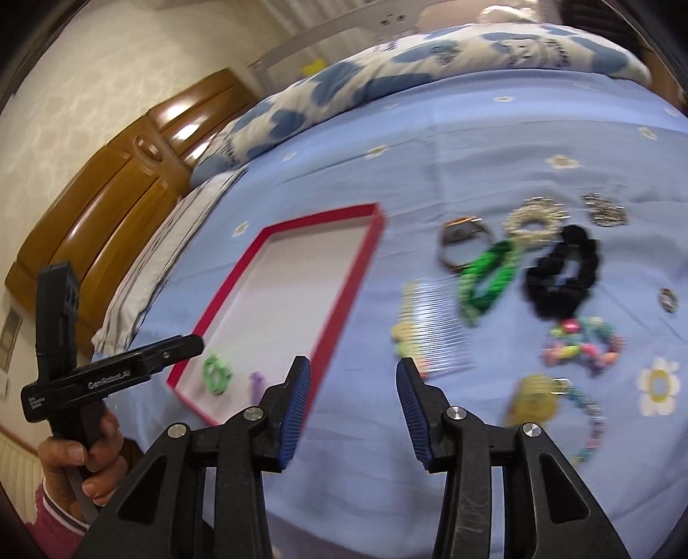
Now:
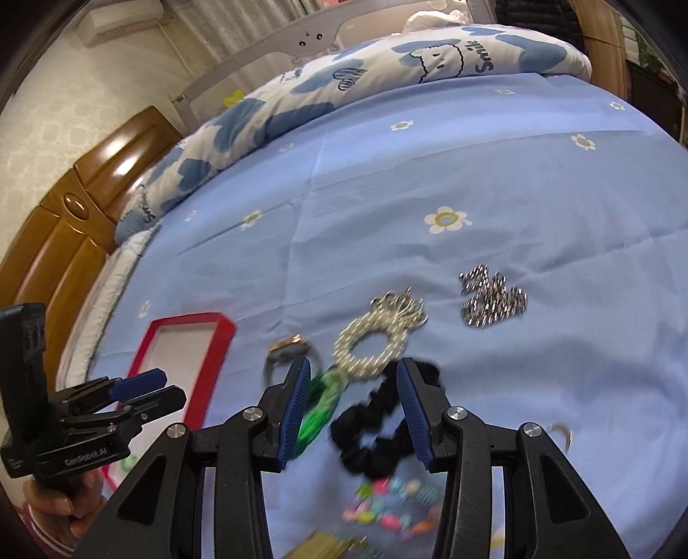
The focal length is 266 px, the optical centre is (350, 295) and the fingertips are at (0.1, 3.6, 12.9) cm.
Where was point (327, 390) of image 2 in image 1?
[510, 251]
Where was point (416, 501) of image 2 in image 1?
[602, 335]
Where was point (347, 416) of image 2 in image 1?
[537, 263]
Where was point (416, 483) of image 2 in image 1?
[599, 320]
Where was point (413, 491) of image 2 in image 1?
[598, 327]
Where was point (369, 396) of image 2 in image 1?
[549, 251]
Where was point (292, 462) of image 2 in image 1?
[482, 318]
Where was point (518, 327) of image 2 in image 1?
[630, 229]
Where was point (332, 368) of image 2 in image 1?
[510, 236]
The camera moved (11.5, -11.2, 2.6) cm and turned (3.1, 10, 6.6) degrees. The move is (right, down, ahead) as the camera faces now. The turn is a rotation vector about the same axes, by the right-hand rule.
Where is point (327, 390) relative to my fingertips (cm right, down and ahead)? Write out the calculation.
In image 1: (510, 251)
Lens distortion: too large to triangulate
Depth: about 19.0 cm
Right of the camera: about -1.7 cm
Down from the camera: about 7.2 cm
From the fingertips = (right, down, depth) - fingertips = (-1.7, 7.2, 19.0) - (0.1, 3.6, 12.9) = (-1.8, 3.6, 6.1) cm
Would the fingertips close on that exact spot? no
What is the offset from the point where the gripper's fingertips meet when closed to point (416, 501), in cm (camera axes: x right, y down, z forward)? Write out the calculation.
In image 1: (602, 335)
Lens distortion: too large to triangulate
Depth: about 12.4 cm
Right of the camera: about 4.1 cm
Down from the camera: about 12.8 cm
From the fingertips = (right, down, depth) - fingertips = (4.1, 12.8, 12.4) - (0.1, 3.6, 12.9) = (4.0, 9.2, -0.5) cm
Would the fingertips close on that exact spot? no
